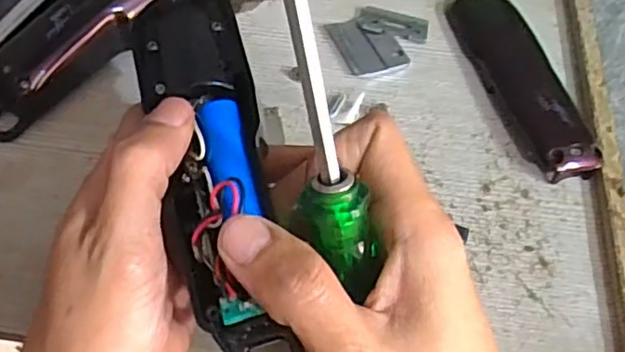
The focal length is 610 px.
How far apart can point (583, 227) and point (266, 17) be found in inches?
8.76

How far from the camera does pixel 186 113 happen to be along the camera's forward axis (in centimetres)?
23.1

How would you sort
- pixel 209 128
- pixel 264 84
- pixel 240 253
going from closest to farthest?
pixel 240 253
pixel 209 128
pixel 264 84

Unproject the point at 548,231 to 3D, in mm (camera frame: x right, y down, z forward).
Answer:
(119, 28, 311)

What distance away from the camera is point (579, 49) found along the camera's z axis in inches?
14.81

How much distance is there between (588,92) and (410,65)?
4.04 inches

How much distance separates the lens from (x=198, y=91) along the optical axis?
242mm

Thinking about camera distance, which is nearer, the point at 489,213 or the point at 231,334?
the point at 231,334

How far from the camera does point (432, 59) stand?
37.2 cm

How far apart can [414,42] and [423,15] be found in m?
0.027

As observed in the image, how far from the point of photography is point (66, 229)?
21.6 cm

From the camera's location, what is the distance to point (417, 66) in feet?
1.213

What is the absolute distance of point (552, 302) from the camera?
29.0cm

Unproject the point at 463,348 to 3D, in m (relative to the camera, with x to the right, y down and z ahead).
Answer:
(0.050, 0.057, 0.203)

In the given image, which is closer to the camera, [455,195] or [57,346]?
[57,346]

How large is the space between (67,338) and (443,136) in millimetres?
222

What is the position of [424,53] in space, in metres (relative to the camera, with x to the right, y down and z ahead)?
(0.069, -0.075, 0.375)

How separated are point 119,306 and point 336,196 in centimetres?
8.2

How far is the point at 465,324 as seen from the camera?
205mm

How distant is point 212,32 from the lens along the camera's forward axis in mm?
256

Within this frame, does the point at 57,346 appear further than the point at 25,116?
No

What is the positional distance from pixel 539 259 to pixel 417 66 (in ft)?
0.445

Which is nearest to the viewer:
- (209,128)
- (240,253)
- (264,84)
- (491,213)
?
(240,253)
